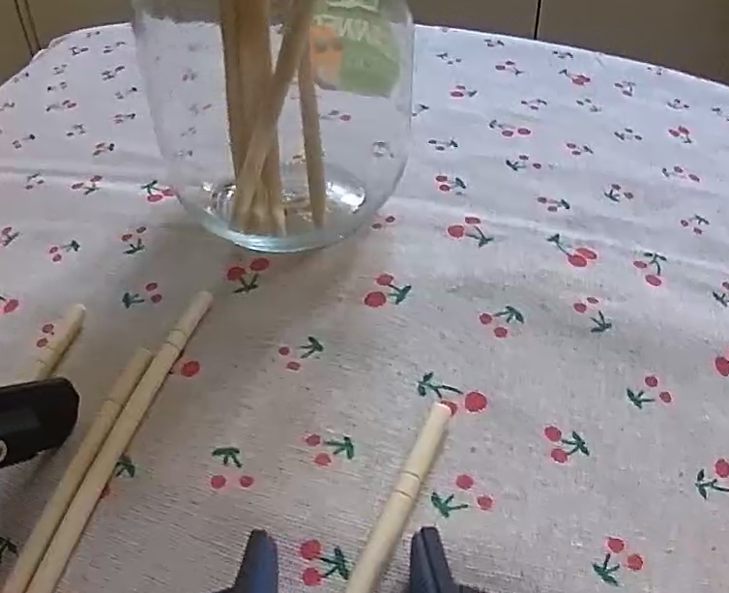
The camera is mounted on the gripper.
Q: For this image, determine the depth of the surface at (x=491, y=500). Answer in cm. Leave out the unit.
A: 13
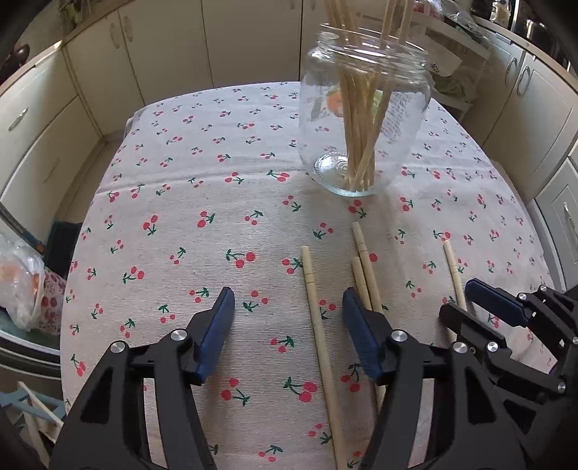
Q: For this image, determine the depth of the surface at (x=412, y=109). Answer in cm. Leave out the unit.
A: 10
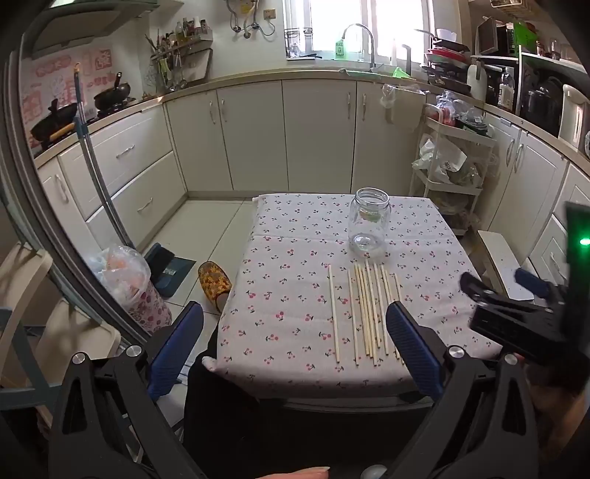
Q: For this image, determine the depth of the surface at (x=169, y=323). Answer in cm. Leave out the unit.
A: 78
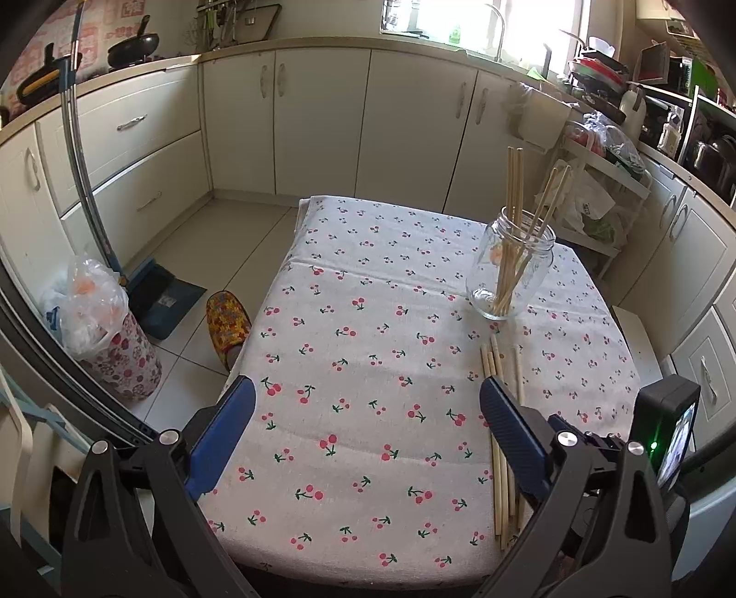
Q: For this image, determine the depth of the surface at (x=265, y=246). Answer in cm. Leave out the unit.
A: 105
